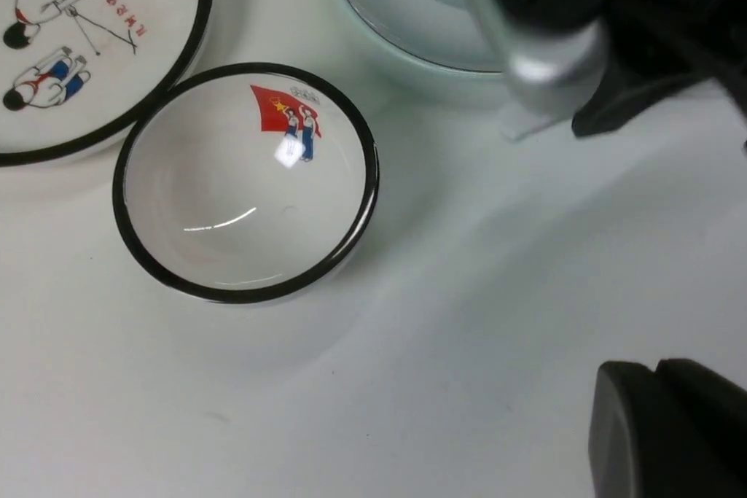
| the cartoon plate at (248,172) real width | 0.11 meters |
| sensor-to-cartoon plate at (248,172) distance | 0.33 meters |
